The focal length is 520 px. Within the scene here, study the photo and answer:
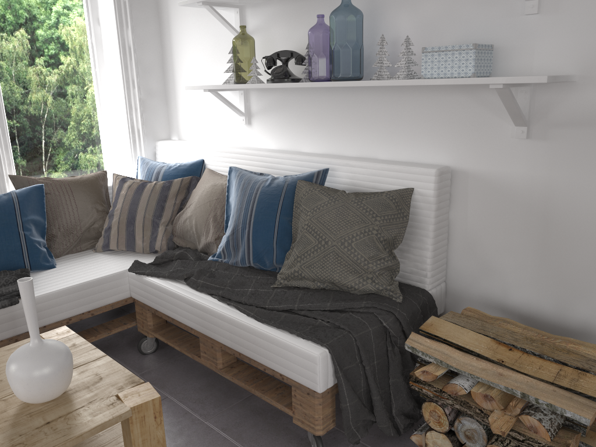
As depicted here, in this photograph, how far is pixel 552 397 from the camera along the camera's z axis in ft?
4.53

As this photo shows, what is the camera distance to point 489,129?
1909 mm

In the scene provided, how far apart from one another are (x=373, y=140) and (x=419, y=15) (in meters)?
0.54

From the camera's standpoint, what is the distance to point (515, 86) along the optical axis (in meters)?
1.67

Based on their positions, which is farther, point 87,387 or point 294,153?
point 294,153

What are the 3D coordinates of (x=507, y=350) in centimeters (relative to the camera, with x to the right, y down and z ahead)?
(66, 40, 161)

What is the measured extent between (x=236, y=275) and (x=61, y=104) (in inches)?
69.6

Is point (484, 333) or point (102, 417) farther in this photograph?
point (484, 333)

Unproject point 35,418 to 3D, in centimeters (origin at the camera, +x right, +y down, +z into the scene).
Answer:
(-64, 47, 125)

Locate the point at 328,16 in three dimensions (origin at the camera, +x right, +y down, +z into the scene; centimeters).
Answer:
(14, -93, 230)

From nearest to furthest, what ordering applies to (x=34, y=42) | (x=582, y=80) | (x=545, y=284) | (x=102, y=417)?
(x=102, y=417) → (x=582, y=80) → (x=545, y=284) → (x=34, y=42)

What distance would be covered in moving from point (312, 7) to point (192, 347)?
5.30ft

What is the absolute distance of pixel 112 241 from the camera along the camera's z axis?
2.64 meters

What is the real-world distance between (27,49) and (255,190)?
1.73 metres

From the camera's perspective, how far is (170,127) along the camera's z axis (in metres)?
3.36

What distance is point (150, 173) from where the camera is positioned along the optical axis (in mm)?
2977

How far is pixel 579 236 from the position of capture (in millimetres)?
1771

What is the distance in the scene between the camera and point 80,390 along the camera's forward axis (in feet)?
4.47

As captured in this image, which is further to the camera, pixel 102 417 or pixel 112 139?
pixel 112 139

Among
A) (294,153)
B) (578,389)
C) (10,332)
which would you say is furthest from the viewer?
(294,153)

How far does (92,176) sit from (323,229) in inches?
61.4

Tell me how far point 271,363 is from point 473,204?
38.8 inches

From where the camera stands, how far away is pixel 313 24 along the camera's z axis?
93.5 inches
